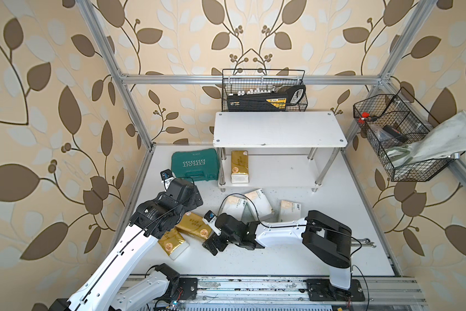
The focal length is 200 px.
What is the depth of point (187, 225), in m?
0.844
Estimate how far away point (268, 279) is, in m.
0.786
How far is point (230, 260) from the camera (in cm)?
83.0
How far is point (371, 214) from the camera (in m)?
0.998
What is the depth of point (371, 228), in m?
0.908
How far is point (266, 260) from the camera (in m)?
0.826
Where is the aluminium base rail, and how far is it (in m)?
(221, 288), 0.768 m
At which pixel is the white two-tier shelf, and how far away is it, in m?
(284, 150), 1.233 m
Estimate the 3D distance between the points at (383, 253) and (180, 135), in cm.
113.5
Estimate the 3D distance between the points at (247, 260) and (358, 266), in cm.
40.5
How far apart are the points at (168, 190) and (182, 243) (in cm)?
37.0
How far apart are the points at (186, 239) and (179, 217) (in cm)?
38.9
